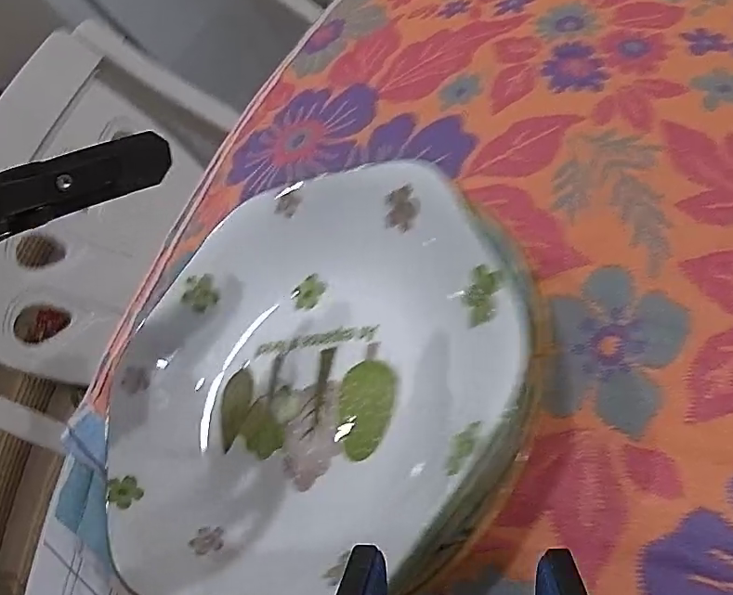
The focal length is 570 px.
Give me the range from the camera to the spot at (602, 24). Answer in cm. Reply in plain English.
The spot at (602, 24) sits 29.2 centimeters from the camera.

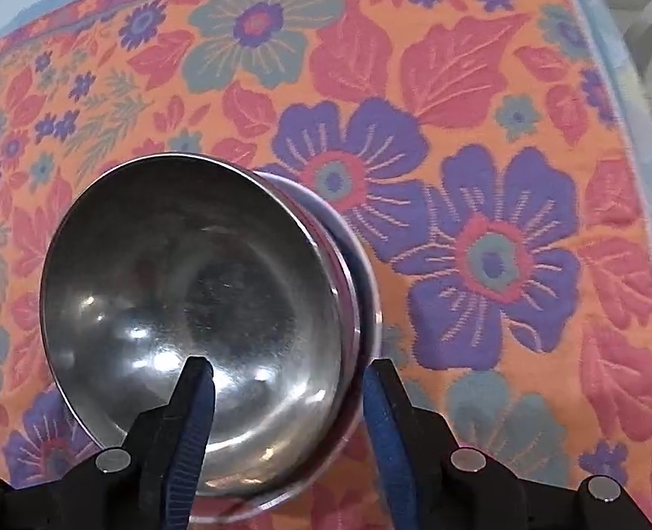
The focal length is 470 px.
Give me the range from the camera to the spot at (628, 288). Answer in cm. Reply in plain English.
The spot at (628, 288) sits 20.1 centimeters from the camera.

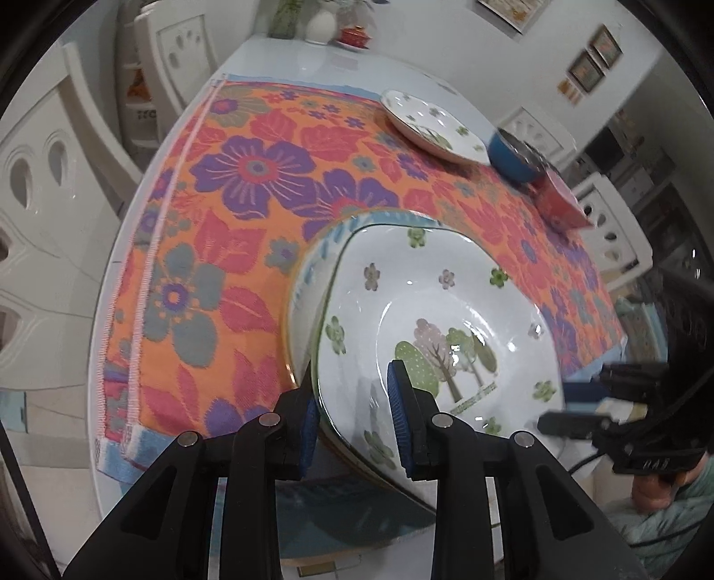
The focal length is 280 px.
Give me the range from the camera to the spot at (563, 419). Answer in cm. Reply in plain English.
The spot at (563, 419) sits 12.3 centimeters from the camera.

